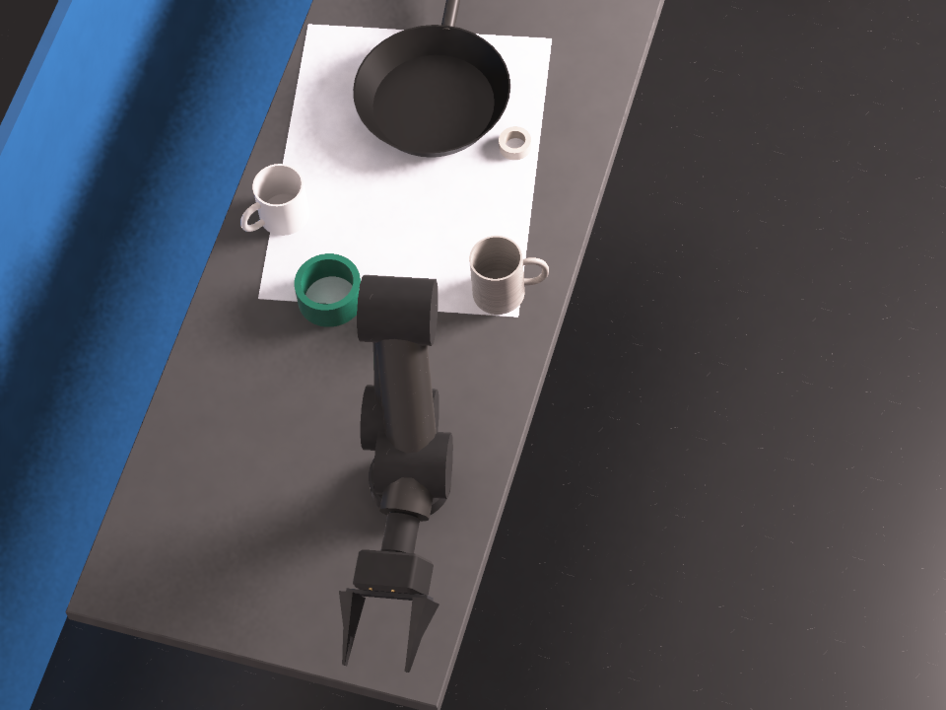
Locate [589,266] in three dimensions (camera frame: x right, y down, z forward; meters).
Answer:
(0.220, -0.166, 4.547)

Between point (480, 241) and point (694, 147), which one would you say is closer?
point (480, 241)

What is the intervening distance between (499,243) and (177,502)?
1.932 feet

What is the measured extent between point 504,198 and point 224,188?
1.108 meters

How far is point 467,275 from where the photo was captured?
11.616 feet

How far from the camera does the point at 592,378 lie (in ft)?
14.526

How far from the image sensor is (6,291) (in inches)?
143.17

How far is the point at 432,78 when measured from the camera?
371.6cm

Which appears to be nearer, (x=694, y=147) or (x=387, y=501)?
(x=387, y=501)

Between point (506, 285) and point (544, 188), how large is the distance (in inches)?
9.21

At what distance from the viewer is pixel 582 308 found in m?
4.503

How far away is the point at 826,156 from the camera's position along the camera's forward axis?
4.643 m

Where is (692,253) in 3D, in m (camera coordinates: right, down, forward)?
(0.413, -0.190, 4.549)

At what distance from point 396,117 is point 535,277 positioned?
37.3cm

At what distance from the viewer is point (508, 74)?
3.662 metres

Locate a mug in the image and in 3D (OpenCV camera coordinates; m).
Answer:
(501, 274), at (0.041, -0.118, 3.534)

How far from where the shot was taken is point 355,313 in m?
3.510

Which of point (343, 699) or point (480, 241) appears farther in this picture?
point (343, 699)
